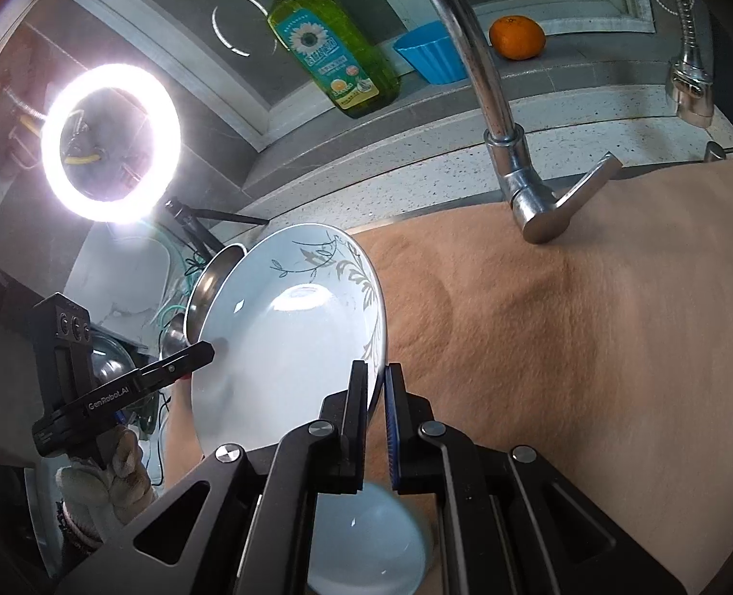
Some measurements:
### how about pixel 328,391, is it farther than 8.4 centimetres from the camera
Yep

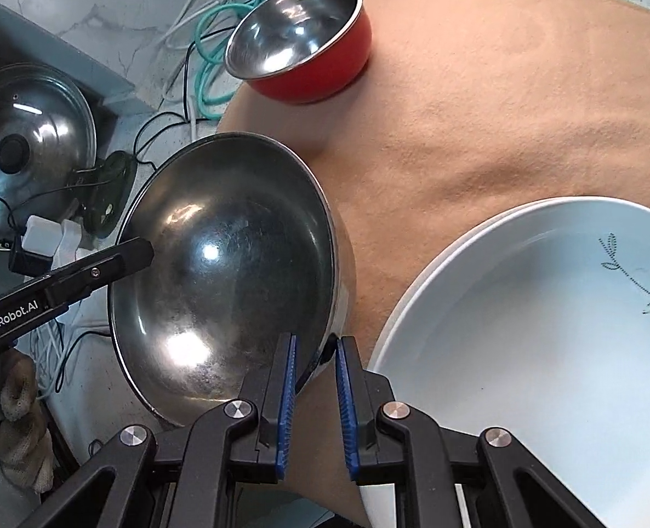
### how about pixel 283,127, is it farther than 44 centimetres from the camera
Nope

